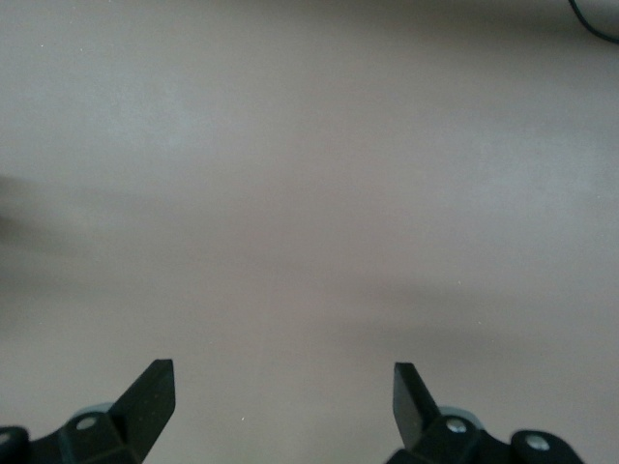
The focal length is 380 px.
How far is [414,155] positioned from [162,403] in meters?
0.525

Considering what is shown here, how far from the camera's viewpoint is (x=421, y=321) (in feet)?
2.013

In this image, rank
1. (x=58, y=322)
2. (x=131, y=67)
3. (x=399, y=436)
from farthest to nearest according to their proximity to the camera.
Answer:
(x=399, y=436)
(x=58, y=322)
(x=131, y=67)

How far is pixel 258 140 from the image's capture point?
56.7cm

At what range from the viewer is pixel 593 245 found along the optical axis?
0.609m

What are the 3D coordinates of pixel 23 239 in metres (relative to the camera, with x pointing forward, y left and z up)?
(0.572, 0.445, -0.009)

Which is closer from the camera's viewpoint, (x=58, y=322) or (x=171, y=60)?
(x=171, y=60)

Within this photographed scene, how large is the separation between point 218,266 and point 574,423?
669mm

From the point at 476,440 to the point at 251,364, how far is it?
0.556m

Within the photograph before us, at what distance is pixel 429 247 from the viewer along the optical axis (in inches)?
23.58

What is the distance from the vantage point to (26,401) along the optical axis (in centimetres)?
60.4

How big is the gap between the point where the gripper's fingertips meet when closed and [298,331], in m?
0.455

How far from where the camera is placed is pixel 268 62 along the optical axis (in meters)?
0.554

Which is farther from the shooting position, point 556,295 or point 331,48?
point 556,295

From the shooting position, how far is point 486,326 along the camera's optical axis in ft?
2.031

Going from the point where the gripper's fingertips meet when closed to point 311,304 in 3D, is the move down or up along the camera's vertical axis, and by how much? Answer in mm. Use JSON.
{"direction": "down", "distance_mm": 55}

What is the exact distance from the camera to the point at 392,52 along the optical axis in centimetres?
55.9

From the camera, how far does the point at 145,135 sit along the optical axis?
1.839 feet

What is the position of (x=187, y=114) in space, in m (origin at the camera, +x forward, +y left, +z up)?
(0.559, 0.187, 0.179)

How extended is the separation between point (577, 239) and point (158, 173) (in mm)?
678

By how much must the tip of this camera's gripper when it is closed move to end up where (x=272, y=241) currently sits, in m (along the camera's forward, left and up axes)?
(0.424, 0.051, 0.048)

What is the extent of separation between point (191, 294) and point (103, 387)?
0.709 ft

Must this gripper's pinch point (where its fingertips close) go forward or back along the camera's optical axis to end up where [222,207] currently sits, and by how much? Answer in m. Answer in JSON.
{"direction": "forward", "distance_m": 0.414}

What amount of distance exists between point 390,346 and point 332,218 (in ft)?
0.765

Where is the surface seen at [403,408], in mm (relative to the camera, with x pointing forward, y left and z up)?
(131, -32, -62)

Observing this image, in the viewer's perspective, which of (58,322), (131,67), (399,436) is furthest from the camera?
(399,436)

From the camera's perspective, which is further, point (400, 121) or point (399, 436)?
point (399, 436)
